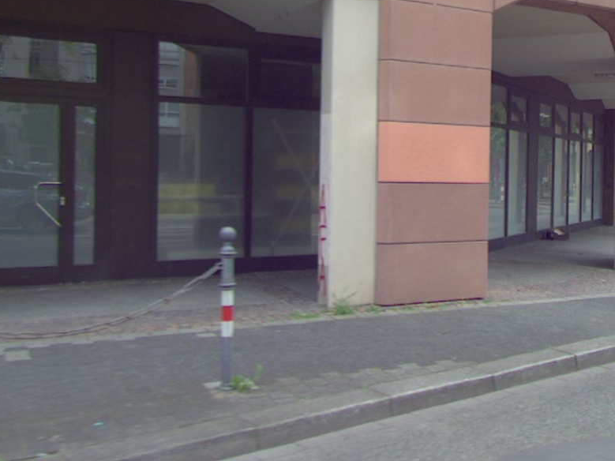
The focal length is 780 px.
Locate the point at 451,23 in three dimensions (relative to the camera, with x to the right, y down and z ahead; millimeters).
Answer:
(1531, -2131, 8141)

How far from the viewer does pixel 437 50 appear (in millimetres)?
8119

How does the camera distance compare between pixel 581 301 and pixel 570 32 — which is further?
pixel 570 32

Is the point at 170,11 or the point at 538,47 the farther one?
the point at 538,47

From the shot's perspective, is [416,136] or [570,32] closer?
[416,136]

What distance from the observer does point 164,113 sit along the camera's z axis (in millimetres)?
10003

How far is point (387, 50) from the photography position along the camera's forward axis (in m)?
7.93

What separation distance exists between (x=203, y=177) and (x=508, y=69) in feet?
20.1

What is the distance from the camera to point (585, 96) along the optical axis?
1819 centimetres

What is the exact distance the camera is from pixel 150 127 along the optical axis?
990 centimetres

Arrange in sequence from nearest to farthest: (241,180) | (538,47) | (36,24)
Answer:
1. (36,24)
2. (241,180)
3. (538,47)

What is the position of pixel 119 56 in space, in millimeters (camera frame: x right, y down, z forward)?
(-2229, -2033, 9733)

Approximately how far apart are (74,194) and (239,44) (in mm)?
2711

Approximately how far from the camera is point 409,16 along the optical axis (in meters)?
7.95

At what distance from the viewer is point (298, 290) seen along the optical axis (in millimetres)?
8944

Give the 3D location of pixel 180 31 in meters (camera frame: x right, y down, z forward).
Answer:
(-1.56, -2.39, 9.97)

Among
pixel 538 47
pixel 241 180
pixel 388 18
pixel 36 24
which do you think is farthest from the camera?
pixel 538 47

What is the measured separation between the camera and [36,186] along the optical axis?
937cm

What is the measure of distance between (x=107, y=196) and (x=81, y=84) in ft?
4.28

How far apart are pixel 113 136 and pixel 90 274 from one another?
160 centimetres

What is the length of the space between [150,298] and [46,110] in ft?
8.82

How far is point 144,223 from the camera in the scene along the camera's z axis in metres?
10.0

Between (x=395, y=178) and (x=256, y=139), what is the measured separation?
300 cm
